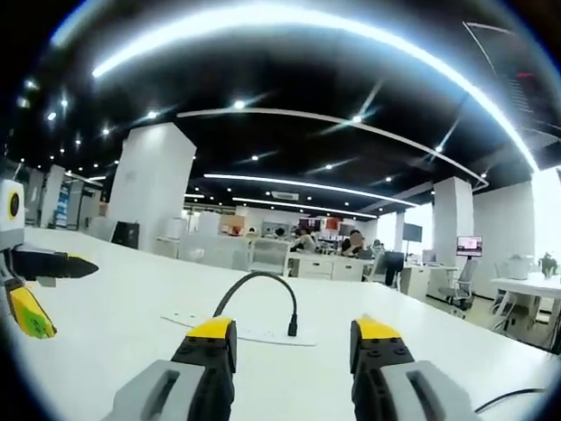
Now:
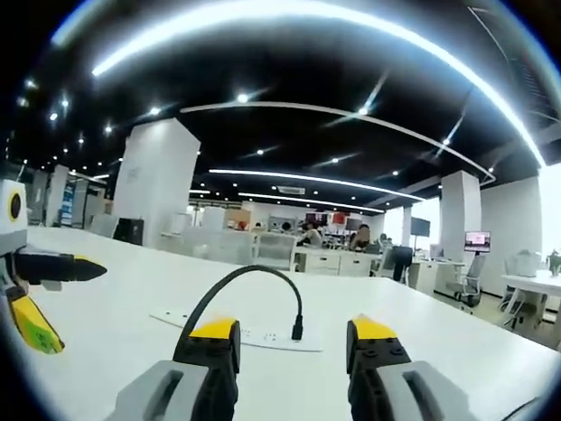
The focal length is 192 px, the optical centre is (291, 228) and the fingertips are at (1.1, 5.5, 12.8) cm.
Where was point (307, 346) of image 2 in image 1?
[302, 341]
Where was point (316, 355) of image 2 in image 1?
[311, 349]
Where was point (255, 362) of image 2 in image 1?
[253, 356]
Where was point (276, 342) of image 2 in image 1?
[274, 338]
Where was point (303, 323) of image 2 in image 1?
[298, 322]
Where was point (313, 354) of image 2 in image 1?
[308, 348]
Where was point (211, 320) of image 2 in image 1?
[208, 320]
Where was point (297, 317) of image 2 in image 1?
[292, 316]
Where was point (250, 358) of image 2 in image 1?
[249, 352]
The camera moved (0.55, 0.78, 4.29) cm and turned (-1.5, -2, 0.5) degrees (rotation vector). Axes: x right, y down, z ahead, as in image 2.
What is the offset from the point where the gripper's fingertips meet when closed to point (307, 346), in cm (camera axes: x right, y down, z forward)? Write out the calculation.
Same point in image 1: (302, 341)
Lens distortion: significant, but it mostly cancels in the depth
Corrected for the turn = (302, 341) rotated by (1.5, 2, -0.5) degrees = (309, 334)
Disparity in y = 334 − 346 = -12 px
Pixels from centre = 334 − 228 = 106 px
Depth = (focal length × move down − pixels from centre × move ahead) ÷ disparity = (192 × 0.78 − 106 × 4.29) ÷ (-12) = (149.76 − 454.74) ÷ (-12) = -304.98 ÷ (-12) = 25.4 cm
Right of the camera ≈ 2.5 cm
Down from the camera ≈ 18.2 cm
Offset = (right, down, depth) − fingertips = (2.5, 18.2, 25.4) − (1.1, 5.5, 12.8) = (1.4, 12.7, 12.6) cm
Between the fingers? no
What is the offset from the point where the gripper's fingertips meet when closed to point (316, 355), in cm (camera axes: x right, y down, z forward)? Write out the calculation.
Same point in image 1: (311, 349)
Lens distortion: too large to triangulate
Depth ≈ 23.3 cm
Right of the camera ≈ 3.7 cm
Down from the camera ≈ 18.5 cm
Offset = (right, down, depth) − fingertips = (3.7, 18.5, 23.3) − (1.1, 5.5, 12.8) = (2.6, 13.0, 10.5) cm
Between the fingers? no
